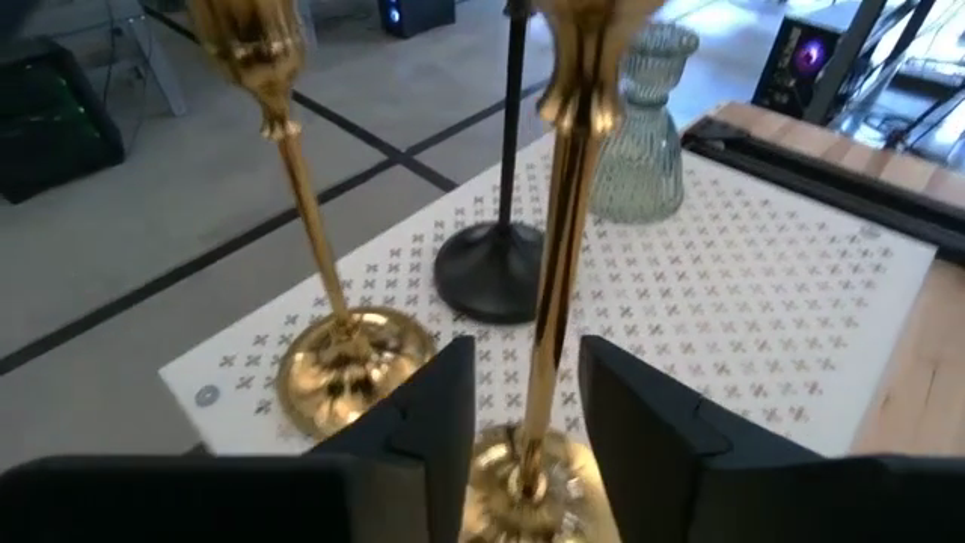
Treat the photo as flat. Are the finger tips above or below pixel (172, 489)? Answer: above
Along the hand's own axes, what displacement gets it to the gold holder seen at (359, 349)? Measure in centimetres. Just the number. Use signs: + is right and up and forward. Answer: [-6.5, -4.5, 9.0]
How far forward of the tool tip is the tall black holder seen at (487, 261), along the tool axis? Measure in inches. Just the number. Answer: 5.5
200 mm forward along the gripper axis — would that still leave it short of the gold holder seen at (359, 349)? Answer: no
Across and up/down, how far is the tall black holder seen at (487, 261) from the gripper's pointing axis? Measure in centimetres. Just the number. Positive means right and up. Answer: [-1.0, -2.3]
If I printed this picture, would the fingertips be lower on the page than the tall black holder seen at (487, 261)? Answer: yes
